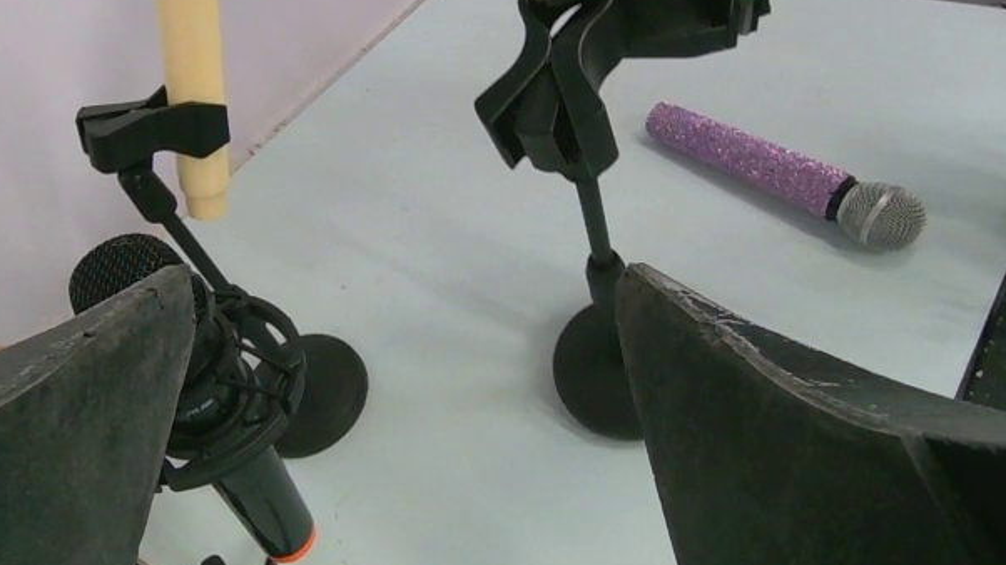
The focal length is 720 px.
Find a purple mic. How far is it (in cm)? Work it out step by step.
Pixel: (751, 156)
Endpoints: (646, 129), (922, 231)
Size in the image = sqrt((922 - 646)**2 + (231 - 129)**2) = 294 px
True size ~ 23.9 cm
Distance = focal length * true size / size in the image = 720 * 23.9 / 294 = 58.5 cm
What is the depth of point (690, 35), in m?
0.32
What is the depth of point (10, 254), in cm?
72.3
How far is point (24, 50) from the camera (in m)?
0.67
